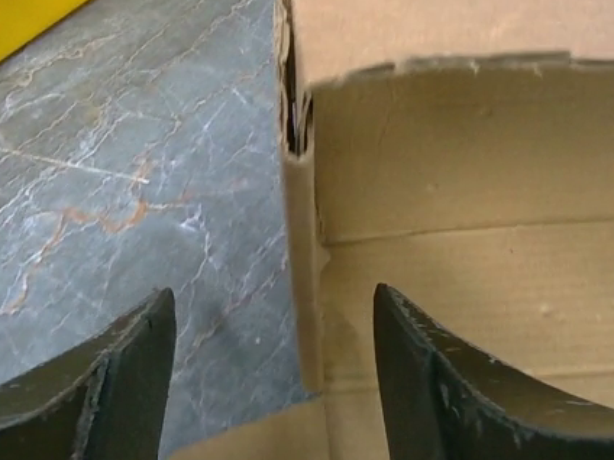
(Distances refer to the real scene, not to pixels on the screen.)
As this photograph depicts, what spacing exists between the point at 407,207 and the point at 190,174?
0.078m

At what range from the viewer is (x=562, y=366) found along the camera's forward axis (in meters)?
0.168

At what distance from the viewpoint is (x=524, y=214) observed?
0.187 meters

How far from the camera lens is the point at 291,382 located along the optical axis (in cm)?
16.9

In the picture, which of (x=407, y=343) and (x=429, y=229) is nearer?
(x=407, y=343)

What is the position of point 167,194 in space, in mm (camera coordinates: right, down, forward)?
(-49, -13, 199)

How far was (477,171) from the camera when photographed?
0.549ft

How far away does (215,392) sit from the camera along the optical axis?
16.8 cm

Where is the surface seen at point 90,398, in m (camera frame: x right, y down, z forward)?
(-0.032, 0.025, 0.083)

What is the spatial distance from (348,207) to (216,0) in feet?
0.407

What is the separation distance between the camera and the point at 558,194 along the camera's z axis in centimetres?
17.9

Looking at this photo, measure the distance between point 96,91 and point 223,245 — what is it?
87mm

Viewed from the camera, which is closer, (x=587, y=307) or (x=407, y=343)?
(x=407, y=343)

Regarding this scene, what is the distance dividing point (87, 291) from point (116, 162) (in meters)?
0.050

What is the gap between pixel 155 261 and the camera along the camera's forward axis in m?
0.187

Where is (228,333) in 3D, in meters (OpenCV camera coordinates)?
(-0.025, 0.032, 0.176)

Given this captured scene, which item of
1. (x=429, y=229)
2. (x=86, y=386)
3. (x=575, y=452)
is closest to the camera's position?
(x=575, y=452)

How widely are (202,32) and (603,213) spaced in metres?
0.166

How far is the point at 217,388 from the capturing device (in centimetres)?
16.8

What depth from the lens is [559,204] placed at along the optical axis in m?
0.184

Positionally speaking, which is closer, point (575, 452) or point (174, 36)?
point (575, 452)

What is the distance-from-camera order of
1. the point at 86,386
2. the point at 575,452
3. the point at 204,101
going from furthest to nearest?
the point at 204,101 → the point at 86,386 → the point at 575,452

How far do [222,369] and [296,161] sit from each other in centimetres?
10.1
